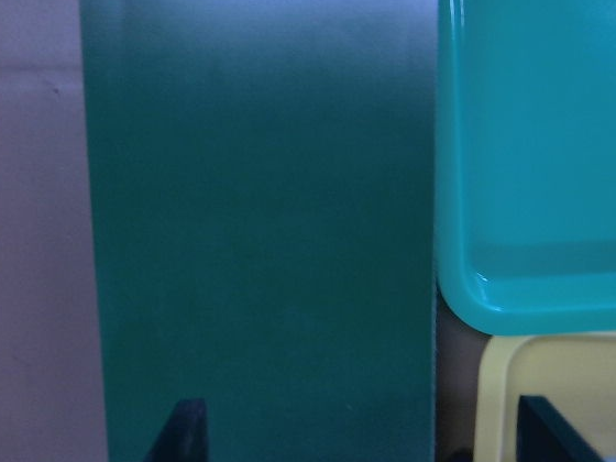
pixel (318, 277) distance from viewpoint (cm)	22.1
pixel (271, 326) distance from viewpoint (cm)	22.4
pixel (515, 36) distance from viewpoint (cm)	26.8
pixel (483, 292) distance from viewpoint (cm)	26.9
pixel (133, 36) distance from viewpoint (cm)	20.8
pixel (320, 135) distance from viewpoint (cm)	21.2
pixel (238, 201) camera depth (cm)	21.7
